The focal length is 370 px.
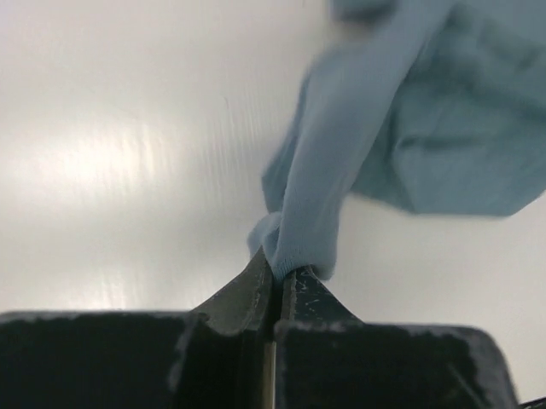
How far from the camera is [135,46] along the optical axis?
0.262 m

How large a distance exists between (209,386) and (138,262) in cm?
24.8

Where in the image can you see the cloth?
(315, 196)

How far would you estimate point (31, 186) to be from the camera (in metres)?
0.257

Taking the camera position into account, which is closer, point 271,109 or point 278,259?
point 278,259

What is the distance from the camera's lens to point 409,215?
0.316 m

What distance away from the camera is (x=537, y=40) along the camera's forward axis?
266 millimetres

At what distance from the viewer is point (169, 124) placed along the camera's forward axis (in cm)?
27.0

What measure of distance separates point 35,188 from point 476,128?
0.339 m

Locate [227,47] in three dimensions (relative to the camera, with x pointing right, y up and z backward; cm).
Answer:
(-3.3, 11.6, -27.3)

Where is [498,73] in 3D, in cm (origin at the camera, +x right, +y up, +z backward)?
(18.0, 10.4, -27.9)

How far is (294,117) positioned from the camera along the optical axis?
28.7cm

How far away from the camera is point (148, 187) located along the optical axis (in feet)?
0.890

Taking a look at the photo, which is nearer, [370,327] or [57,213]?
[370,327]

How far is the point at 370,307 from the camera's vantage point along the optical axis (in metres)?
0.316

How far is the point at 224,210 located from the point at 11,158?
0.143 m

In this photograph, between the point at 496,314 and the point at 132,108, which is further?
the point at 496,314

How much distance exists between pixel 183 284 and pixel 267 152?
0.119m
